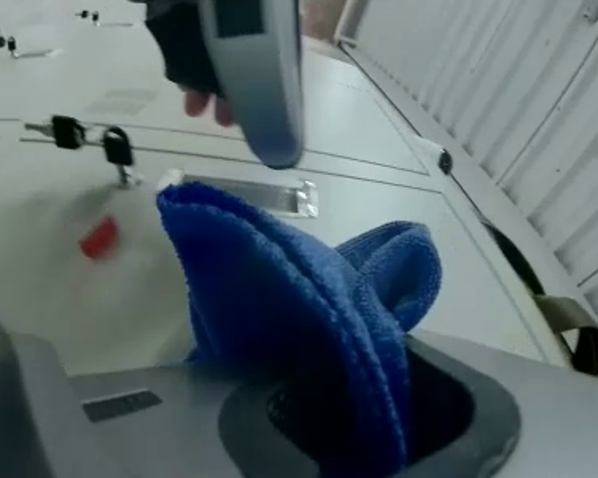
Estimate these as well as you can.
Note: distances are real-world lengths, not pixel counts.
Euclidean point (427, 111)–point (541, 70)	109.7 cm
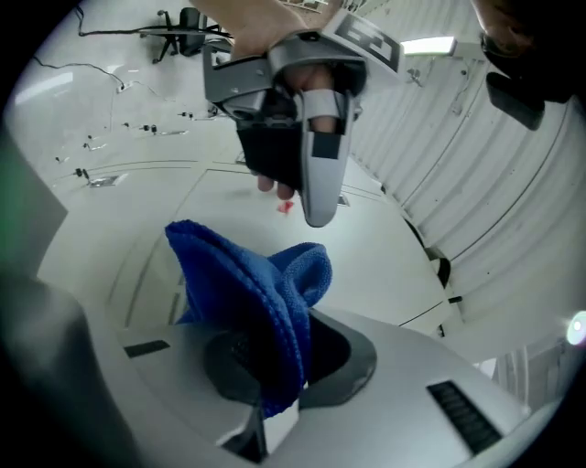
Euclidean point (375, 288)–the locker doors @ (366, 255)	4.8 cm
